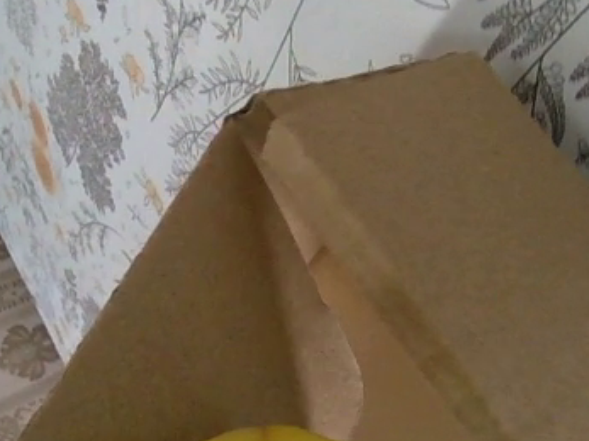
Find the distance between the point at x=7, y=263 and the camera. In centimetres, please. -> About 77.9 cm from the camera.
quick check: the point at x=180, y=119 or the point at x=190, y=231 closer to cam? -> Closer: the point at x=190, y=231
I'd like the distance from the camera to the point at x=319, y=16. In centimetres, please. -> 17.7 cm or so.
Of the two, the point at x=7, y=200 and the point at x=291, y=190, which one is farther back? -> The point at x=7, y=200 lies farther out.
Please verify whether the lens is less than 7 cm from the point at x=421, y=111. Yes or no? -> no
